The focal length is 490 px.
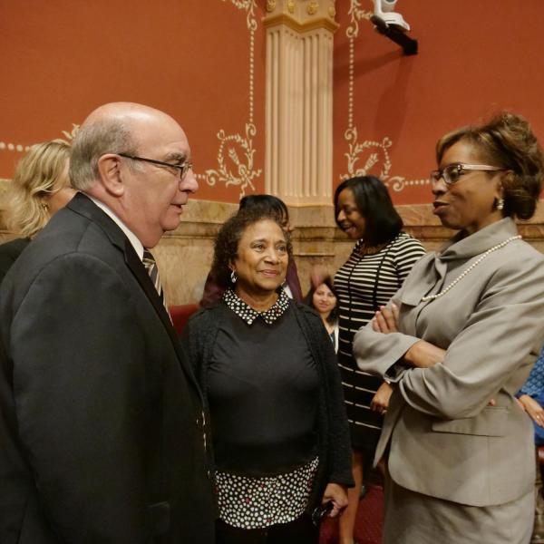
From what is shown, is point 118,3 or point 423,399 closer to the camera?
point 423,399

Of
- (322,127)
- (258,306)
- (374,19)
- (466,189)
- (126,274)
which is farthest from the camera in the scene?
(322,127)

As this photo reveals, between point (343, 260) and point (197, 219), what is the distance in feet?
4.16

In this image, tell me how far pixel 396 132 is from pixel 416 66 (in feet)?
1.49

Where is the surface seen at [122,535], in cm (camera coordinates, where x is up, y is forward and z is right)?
(-43, 80, -24)

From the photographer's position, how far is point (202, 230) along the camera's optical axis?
3.18m

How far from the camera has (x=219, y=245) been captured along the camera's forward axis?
190 centimetres

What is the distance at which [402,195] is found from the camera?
11.6 ft

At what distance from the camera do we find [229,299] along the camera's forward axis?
1741 millimetres

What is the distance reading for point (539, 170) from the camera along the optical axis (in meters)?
1.34

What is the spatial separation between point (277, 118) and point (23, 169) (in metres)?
2.30

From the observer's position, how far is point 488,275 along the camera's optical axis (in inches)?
49.6

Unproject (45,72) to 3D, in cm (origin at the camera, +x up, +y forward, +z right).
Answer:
(96, 236, -109)

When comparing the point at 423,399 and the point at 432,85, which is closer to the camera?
the point at 423,399

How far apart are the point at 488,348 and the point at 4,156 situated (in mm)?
2145

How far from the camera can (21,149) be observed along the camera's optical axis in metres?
2.29

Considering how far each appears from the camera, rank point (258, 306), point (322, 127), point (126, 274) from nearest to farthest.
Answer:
point (126, 274) < point (258, 306) < point (322, 127)

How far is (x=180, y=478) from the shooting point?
3.13ft

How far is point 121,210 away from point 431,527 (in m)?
1.14

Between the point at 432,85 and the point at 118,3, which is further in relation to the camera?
the point at 432,85

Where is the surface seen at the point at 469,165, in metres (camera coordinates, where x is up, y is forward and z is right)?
(0.29, 1.33, 0.54)

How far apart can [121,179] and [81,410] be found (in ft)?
1.47

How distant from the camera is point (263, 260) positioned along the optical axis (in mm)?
1732
